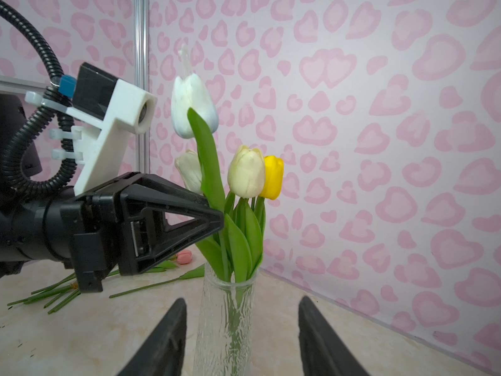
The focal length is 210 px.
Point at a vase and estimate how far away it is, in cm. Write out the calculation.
Pixel: (223, 354)
Endpoints: (199, 319), (251, 325)
Apparent size = √((251 − 199)² + (325 − 319)²) = 52 px
True size ≈ 6.4 cm
Depth = focal length × true size ÷ apparent size = 210 × 6.4 ÷ 52 = 25.8 cm
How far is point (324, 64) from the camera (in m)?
0.474
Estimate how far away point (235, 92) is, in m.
0.590
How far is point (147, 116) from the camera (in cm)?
17.3
